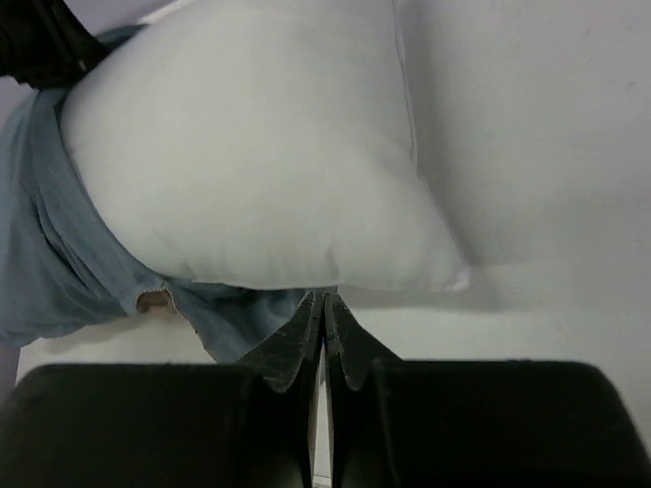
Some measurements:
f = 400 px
Looking at pixel (343, 208) and pixel (213, 278), what sits nearer the lens is pixel (343, 208).
In camera coordinates, pixel (247, 341) has a depth of 0.43 meters.
From the lens, pixel (160, 381) is about 0.03 meters away.
Looking through the camera, pixel (196, 454) is about 0.03 meters away.
Between pixel (213, 278) and pixel (160, 381), the distance is 0.36 meters.
A straight line from pixel (343, 208) to pixel (585, 99) would be 0.25 meters long.
From the lens, pixel (347, 56) is about 0.32 meters away.
In camera coordinates, pixel (585, 99) has a depth of 0.35 meters.
